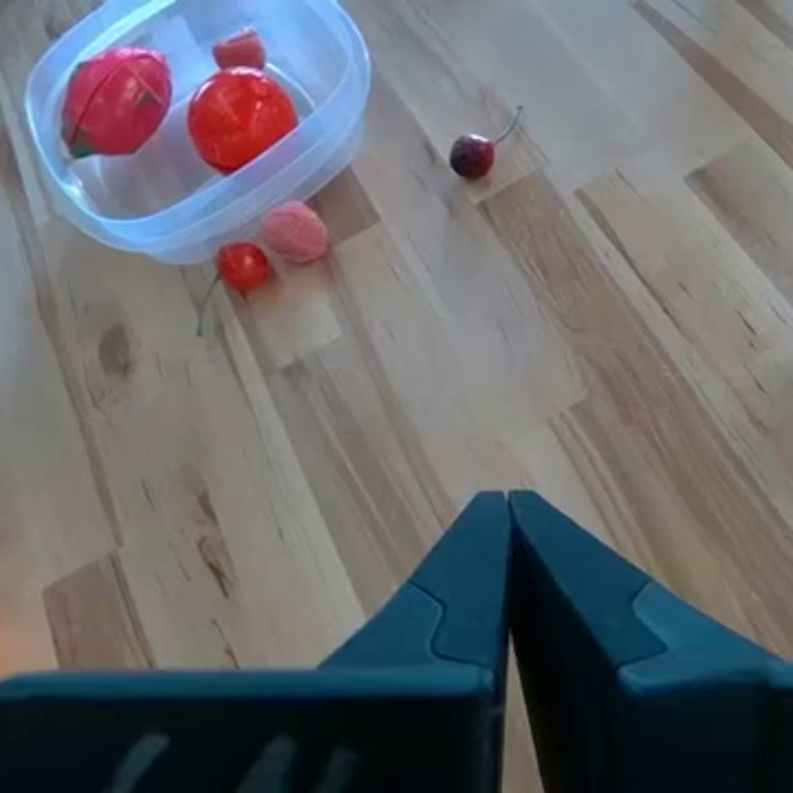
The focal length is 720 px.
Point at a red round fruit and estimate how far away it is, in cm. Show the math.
Pixel: (243, 117)
Edges: (197, 144), (278, 84)
Size in pixels = √((278 − 197)² + (144 − 84)²) = 101 px
Physical size ≈ 5.4 cm
Depth = focal length × physical size / size in pixels = 720 × 5.4 / 101 = 38.5 cm
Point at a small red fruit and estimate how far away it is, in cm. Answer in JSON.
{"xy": [472, 150], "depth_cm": 36.6}
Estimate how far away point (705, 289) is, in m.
0.33
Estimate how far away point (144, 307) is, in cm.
38.2
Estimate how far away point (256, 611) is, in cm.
30.6
